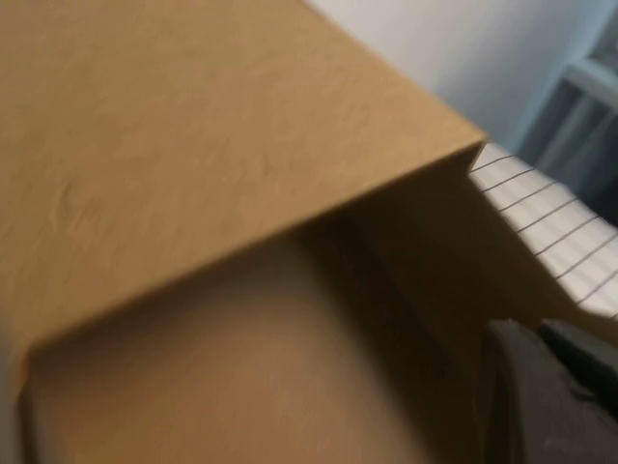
Compute the depth of the spot at pixel x=481, y=174 in camera coordinates.
Answer: about 0.812 m
Relative to the camera, is the spot at pixel x=587, y=406 nearer than the spot at pixel x=585, y=153? Reply YES or NO.
Answer: YES
How far is the spot at pixel x=542, y=412 from me, looking through this camera?
Answer: about 0.082 m
Which one is farther, camera-wise: the spot at pixel x=451, y=84 or the spot at pixel x=488, y=391?
Answer: the spot at pixel x=451, y=84
